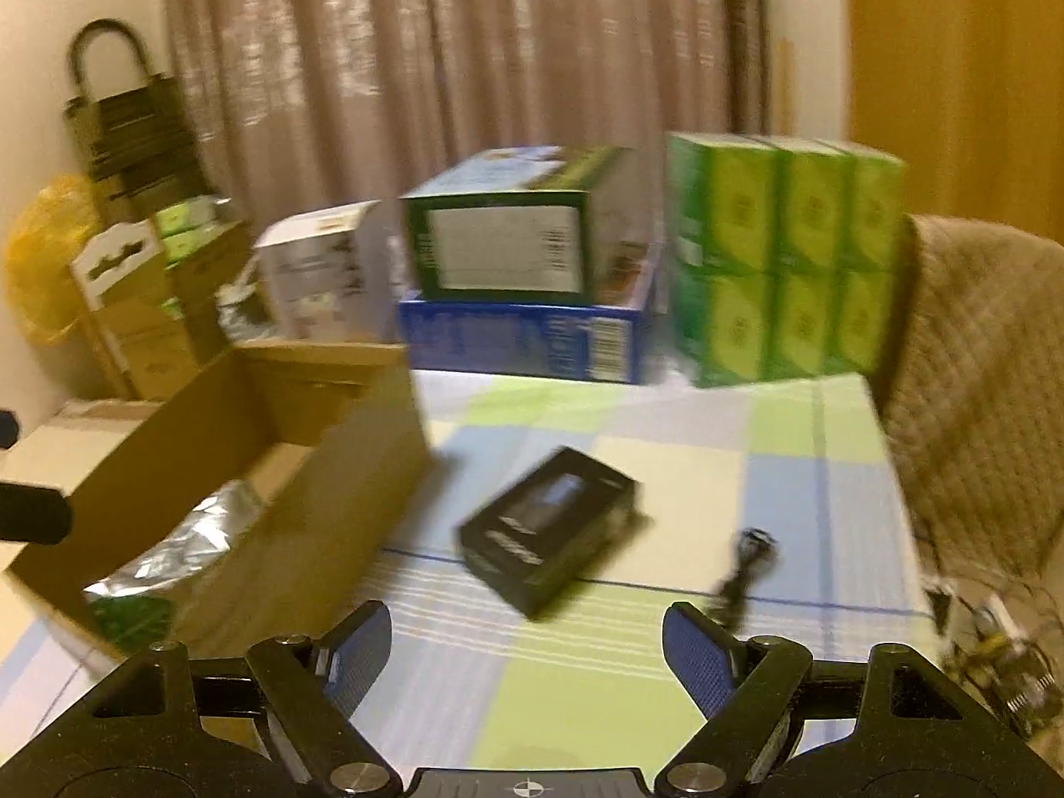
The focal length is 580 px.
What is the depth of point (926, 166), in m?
0.493
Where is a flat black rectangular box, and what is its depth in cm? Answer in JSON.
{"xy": [551, 528], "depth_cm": 41.2}
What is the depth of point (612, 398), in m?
0.602
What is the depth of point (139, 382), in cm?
123.5
